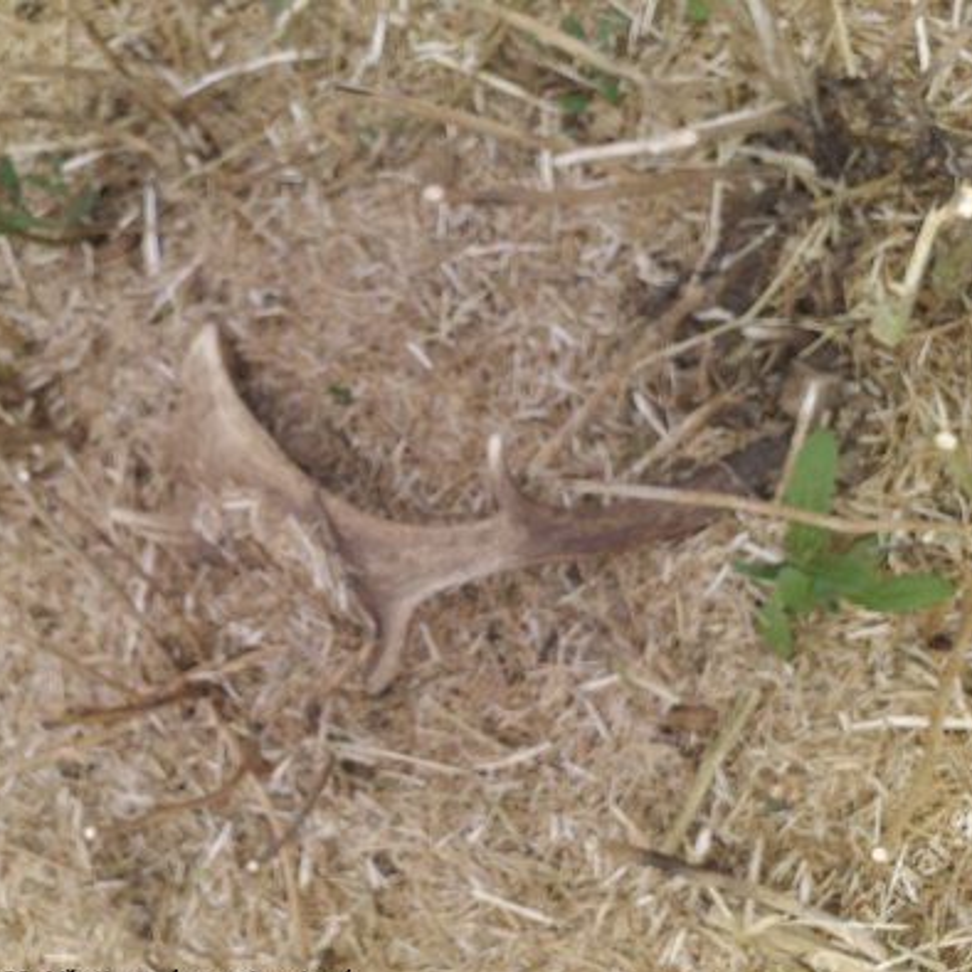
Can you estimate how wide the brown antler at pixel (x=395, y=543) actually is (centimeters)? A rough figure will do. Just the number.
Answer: 18
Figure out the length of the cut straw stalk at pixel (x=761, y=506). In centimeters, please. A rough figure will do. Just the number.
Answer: 22
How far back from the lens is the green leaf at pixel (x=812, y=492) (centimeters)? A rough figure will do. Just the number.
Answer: 79
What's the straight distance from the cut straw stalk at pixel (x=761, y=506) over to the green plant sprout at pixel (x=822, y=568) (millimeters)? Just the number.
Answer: 79
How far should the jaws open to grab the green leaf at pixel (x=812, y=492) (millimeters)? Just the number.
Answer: 26
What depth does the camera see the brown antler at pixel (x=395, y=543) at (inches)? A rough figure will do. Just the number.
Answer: 35
